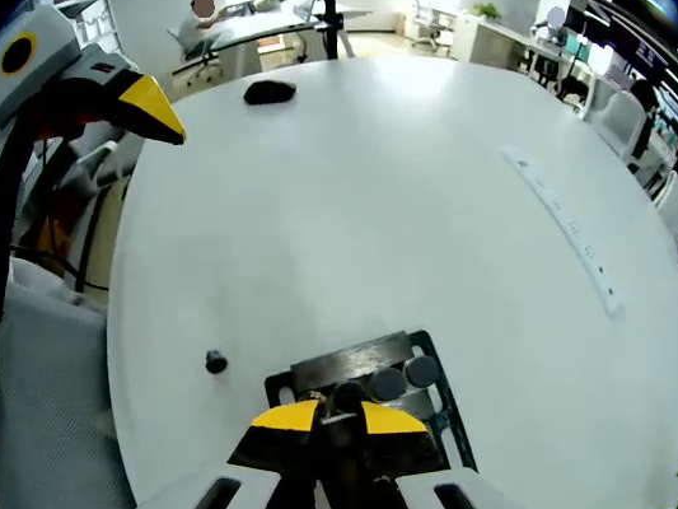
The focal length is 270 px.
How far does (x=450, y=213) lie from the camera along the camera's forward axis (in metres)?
0.277

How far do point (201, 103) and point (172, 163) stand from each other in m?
0.207

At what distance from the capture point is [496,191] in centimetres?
29.9

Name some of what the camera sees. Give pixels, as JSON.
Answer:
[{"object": "dark stopper", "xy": [349, 396]}]

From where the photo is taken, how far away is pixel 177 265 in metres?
0.246

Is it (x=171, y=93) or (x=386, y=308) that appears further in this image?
(x=171, y=93)

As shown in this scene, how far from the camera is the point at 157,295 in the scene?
22.8 cm

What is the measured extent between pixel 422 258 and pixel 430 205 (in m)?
0.071

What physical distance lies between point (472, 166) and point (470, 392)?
0.928ft

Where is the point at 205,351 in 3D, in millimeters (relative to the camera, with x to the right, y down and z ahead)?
(-115, 82, 200)

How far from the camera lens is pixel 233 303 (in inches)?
8.83

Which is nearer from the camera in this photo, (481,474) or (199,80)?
(481,474)

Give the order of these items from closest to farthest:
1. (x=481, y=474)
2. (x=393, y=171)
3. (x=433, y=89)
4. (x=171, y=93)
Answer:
1. (x=481, y=474)
2. (x=393, y=171)
3. (x=433, y=89)
4. (x=171, y=93)

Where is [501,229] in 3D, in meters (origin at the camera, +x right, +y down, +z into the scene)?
(0.185, -0.031, 0.268)

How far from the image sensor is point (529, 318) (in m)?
0.213

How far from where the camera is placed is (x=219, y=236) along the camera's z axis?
0.864 ft

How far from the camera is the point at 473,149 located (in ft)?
1.132

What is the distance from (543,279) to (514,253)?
46 mm
